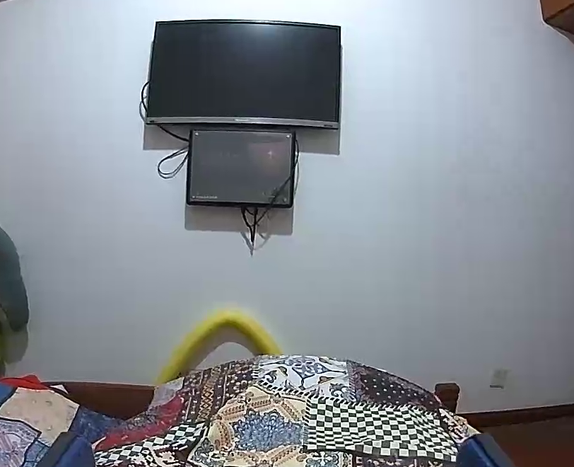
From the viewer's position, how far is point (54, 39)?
1573 mm

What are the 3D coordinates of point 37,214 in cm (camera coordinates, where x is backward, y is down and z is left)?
(-158.5, -11.5, 101.9)

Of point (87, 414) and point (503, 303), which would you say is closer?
point (87, 414)

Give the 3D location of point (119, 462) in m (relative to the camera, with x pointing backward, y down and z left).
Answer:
(-0.483, 0.293, 0.223)

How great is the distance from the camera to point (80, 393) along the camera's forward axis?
1.027 m

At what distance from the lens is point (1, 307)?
4.811 ft

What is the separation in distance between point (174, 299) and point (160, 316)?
0.090 m

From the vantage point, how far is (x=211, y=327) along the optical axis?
1.654 m

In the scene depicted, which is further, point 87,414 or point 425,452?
point 87,414

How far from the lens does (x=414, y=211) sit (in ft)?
5.675

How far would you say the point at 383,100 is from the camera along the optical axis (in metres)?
1.700

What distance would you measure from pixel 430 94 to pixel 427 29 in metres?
0.315

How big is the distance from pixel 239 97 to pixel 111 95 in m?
0.525

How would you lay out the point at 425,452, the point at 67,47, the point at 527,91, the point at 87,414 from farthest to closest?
the point at 527,91 > the point at 67,47 > the point at 87,414 > the point at 425,452

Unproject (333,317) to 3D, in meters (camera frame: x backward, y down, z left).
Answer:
(-1.721, 0.333, -0.187)

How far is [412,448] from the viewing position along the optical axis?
60.5 cm

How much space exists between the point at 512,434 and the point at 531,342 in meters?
0.459

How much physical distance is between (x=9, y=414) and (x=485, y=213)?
1875 mm

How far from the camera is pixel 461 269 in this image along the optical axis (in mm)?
1760

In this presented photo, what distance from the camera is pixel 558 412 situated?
1.857 metres

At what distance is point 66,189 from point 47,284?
0.401 metres

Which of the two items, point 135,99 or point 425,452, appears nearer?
point 425,452

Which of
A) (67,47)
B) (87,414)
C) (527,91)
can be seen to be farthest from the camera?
(527,91)
